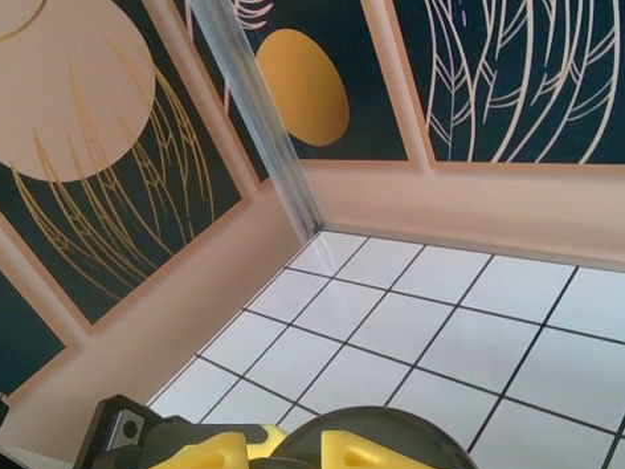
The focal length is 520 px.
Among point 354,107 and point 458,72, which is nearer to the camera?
point 458,72

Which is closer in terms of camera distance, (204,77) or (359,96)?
(359,96)

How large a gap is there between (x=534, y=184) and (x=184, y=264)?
0.489 metres

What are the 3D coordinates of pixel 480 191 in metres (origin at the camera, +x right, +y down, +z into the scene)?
(0.212, -0.054, 0.686)

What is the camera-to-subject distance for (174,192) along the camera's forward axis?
30.08 inches

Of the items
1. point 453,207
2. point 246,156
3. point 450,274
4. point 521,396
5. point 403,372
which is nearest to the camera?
point 521,396

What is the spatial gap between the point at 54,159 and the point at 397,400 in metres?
0.501

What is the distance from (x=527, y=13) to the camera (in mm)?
524

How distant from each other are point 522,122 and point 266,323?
410 millimetres

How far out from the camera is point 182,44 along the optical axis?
0.747 metres

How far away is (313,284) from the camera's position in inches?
30.57

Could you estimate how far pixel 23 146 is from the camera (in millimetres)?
612

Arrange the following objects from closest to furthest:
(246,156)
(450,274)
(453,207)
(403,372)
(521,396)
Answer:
(521,396) → (403,372) → (450,274) → (453,207) → (246,156)

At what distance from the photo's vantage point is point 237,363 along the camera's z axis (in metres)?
0.689

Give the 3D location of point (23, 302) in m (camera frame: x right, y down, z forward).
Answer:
(-0.362, 0.085, 0.624)

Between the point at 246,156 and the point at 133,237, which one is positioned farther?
the point at 246,156

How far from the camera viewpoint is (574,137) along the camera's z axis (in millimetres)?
568

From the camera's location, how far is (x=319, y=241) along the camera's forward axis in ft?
2.835

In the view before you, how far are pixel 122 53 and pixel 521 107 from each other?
496 millimetres

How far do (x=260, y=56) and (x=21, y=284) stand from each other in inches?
18.18

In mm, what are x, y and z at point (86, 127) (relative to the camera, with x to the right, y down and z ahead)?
(-292, -138, 665)

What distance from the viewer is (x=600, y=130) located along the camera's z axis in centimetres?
54.7

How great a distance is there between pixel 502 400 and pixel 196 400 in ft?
1.210
